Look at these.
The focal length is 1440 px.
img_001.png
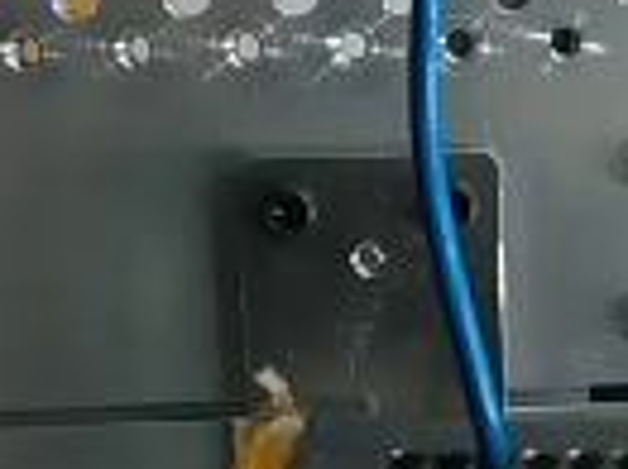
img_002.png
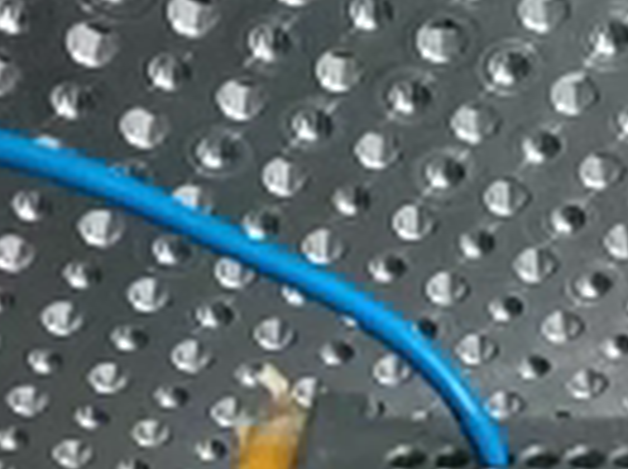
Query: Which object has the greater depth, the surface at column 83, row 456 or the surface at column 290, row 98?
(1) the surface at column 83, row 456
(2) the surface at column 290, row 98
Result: (1)
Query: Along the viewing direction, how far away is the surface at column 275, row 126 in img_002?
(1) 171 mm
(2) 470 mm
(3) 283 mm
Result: (3)
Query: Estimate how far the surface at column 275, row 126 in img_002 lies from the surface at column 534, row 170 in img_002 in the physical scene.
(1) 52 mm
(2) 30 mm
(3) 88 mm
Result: (1)
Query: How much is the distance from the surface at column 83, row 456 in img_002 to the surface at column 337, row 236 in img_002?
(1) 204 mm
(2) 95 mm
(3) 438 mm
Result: (2)
